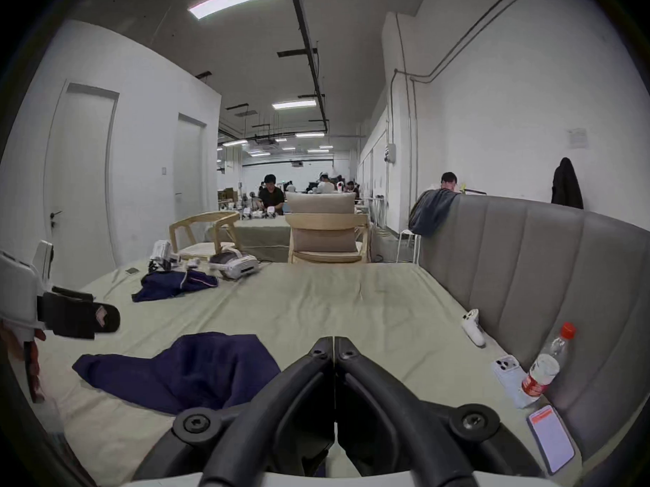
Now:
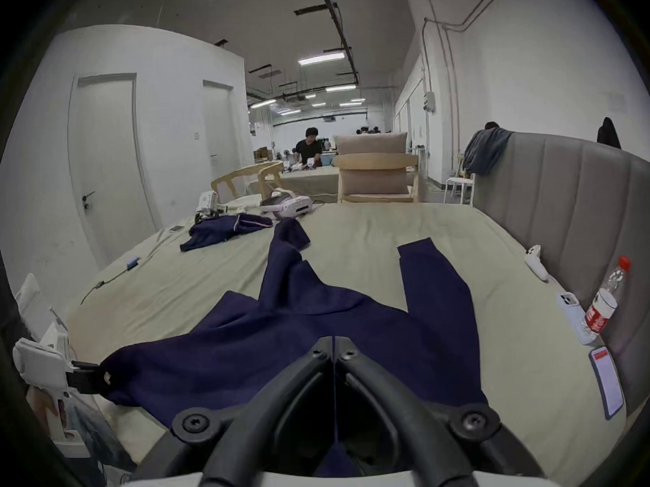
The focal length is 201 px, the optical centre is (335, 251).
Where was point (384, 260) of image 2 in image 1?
[312, 333]
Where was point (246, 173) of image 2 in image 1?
[204, 219]
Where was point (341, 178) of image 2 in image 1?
[292, 235]
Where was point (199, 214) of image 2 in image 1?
[152, 262]
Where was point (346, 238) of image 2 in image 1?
[282, 306]
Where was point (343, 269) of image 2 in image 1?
[271, 342]
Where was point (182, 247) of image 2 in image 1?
[133, 296]
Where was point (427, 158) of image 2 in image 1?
[385, 207]
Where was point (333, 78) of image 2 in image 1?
[304, 124]
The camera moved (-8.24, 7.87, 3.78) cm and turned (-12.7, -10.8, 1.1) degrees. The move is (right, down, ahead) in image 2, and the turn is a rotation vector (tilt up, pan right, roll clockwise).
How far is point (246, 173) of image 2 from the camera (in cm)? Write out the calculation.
Same point in image 1: (204, 219)
Lens distortion: too large to triangulate
Depth by eye ≈ 165.1 cm
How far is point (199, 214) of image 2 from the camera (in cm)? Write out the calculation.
Same point in image 1: (152, 262)
Lens distortion: too large to triangulate
Depth by eye ≈ 91.6 cm
